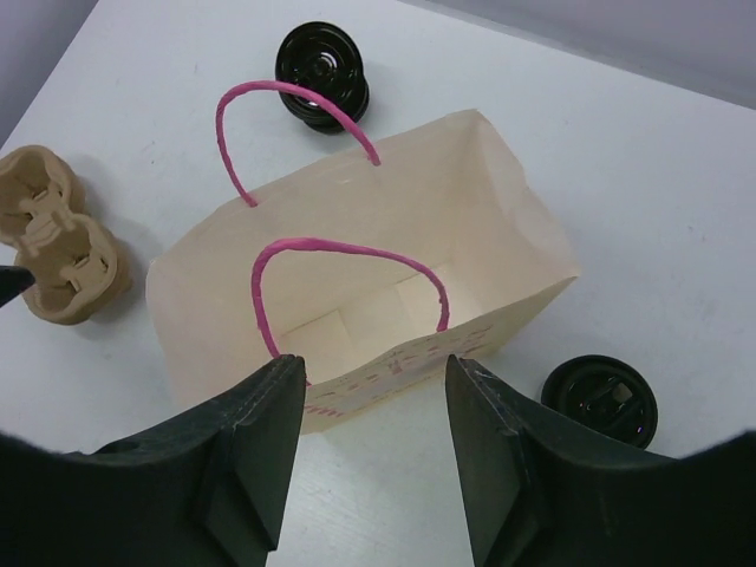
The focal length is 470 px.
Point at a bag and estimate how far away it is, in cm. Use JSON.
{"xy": [447, 207], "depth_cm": 37.5}
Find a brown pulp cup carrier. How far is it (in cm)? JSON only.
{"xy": [77, 262], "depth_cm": 53.3}
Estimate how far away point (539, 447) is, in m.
0.07
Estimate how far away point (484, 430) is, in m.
0.10
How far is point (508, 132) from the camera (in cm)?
54.8
